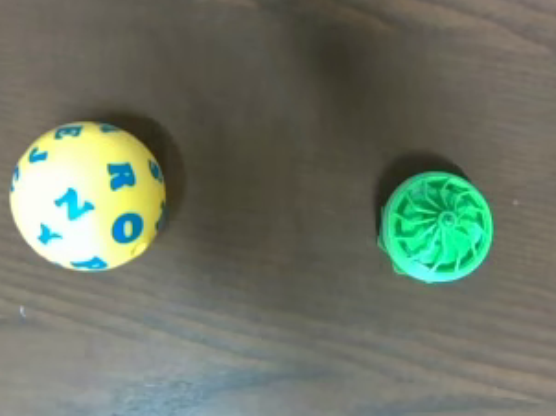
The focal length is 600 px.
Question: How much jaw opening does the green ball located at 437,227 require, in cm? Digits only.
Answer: 5.2

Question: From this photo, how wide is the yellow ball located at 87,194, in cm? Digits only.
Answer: 6.3

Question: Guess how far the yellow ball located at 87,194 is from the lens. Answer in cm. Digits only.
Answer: 23.6

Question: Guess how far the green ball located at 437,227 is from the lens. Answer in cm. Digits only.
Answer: 27.2

